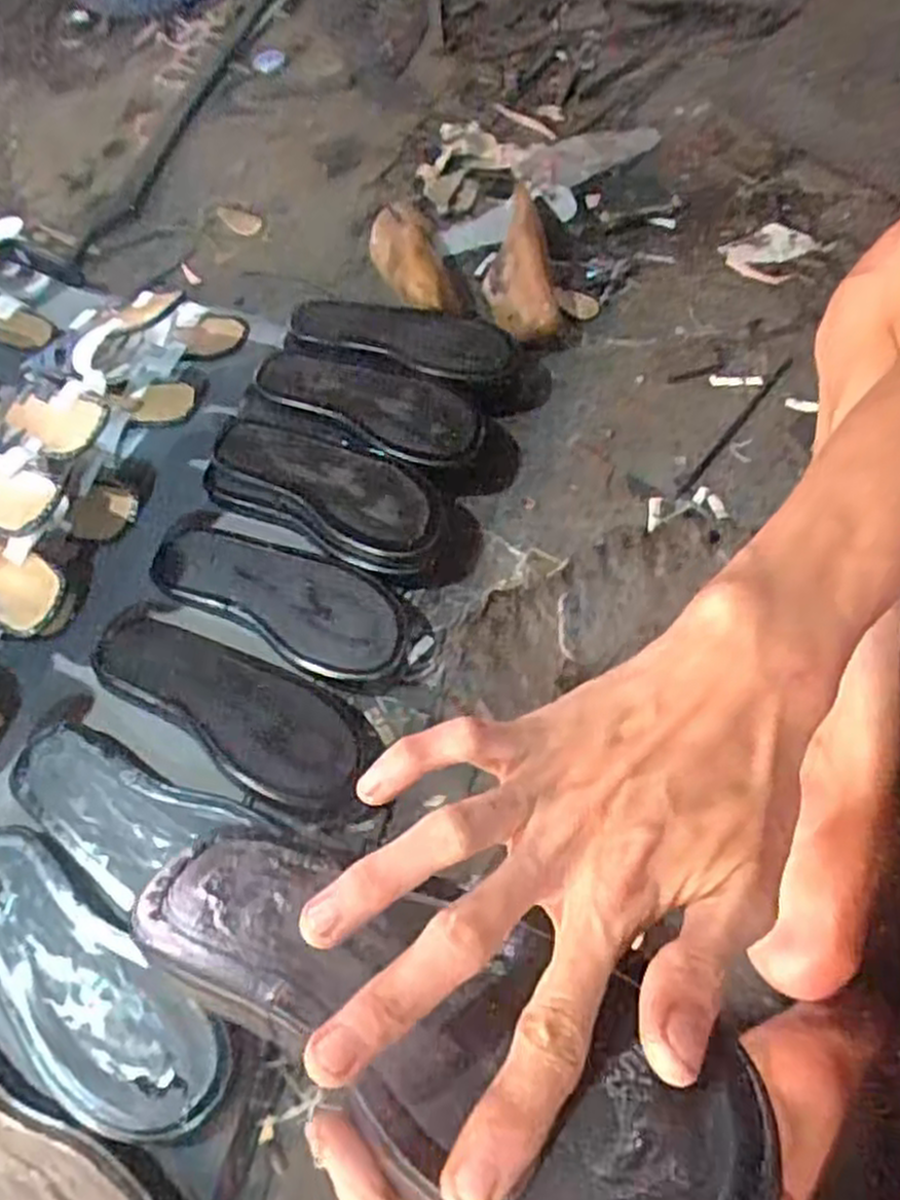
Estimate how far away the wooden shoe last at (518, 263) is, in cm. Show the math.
Endpoints: (517, 183), (551, 339)
Actual size ≈ 18.2 cm
Size in the image = √((551 - 517)² + (339 - 183)²) = 160 px
Focal length ≈ 810 px
Depth = focal length × actual size / size in the image = 810 × 18.2 / 160 = 92.1 cm
